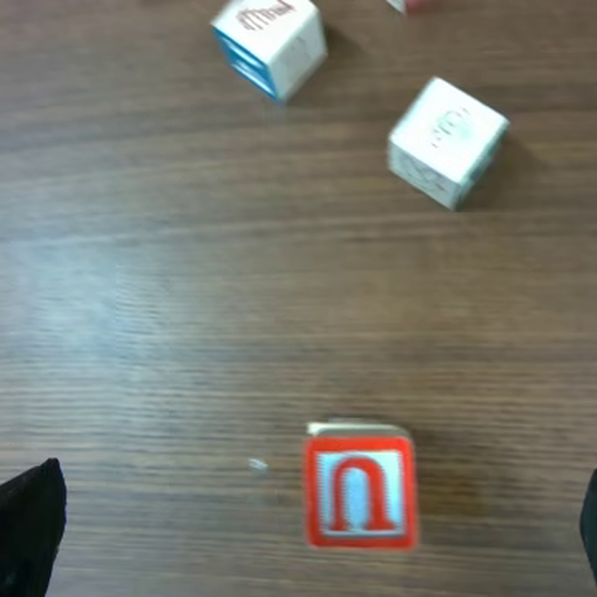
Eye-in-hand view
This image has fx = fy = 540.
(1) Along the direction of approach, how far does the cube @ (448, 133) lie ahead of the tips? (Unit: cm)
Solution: 13.0 cm
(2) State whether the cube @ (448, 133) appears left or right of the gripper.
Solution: right
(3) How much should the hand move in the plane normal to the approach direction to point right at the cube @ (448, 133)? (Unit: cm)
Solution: right: 4.4 cm and up: 4.4 cm
